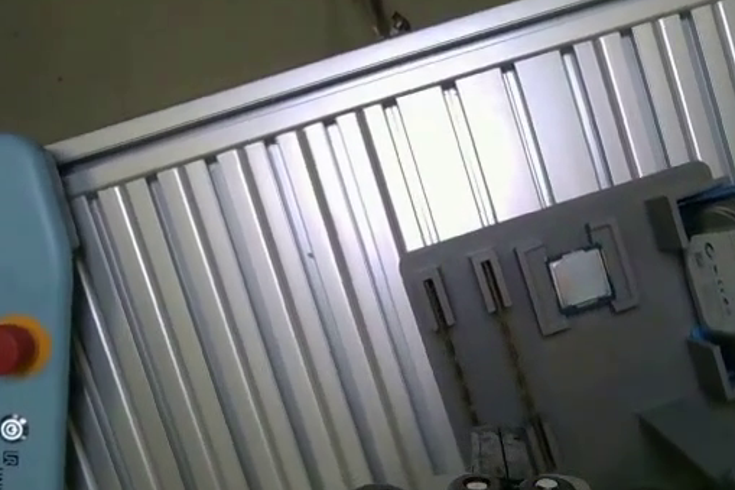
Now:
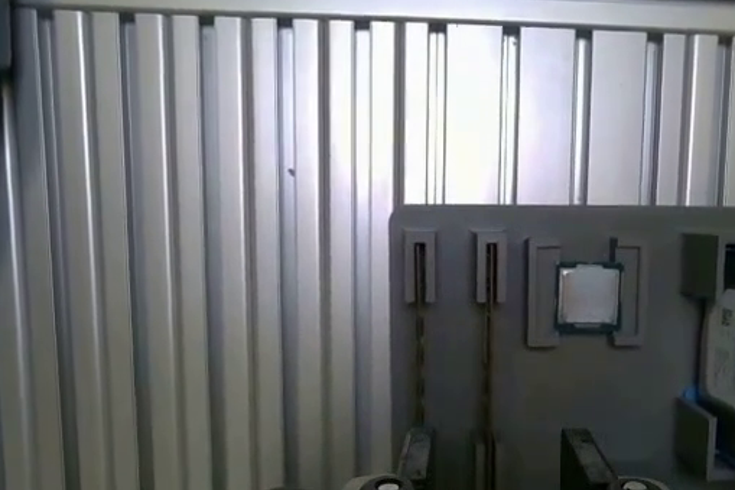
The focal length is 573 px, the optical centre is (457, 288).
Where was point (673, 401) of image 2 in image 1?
[684, 342]
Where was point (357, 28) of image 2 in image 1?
[326, 126]
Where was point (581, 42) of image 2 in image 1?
[509, 75]
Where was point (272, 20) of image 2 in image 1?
[260, 143]
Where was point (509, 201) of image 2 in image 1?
[491, 221]
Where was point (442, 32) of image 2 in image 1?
[395, 105]
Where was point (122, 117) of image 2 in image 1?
[169, 255]
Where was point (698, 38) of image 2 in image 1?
[602, 39]
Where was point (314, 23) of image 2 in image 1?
[292, 134]
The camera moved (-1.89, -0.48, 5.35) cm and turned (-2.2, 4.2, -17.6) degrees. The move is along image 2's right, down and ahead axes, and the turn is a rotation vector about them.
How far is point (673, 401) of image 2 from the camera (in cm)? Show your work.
Match in image 1: (684, 342)
Lens distortion: small
With the camera's turn undone = (684, 342) rotated by (2.2, -4.2, 17.6) degrees = (614, 377)
Shift in x = 614 - 673 = -59 px
Pixels from centre = 614 - 457 = 157 px
Depth = (focal length * move right - pixels from centre * move ahead) / shift = (573 * (-1.89) - 157 * 5.35) / (-59) = (-1082.97 - 839.95) / (-59) = -1922.92 / (-59) = 32.6 cm
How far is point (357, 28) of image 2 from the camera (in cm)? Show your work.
Match in image 1: (326, 126)
Lens distortion: small
With the camera's turn undone = (326, 126) rotated by (2.2, -4.2, 17.6) degrees = (340, 60)
Shift in y = 60 - 28 = 32 px
Pixels from centre = 60 - 288 = -228 px
Depth = (focal length * move down - pixels from centre * move ahead) / shift = (573 * (-0.48) - (-228) * 5.35) / 32 = (-275.04 - (-1219.8)) / 32 = 944.76 / 32 = 29.5 cm
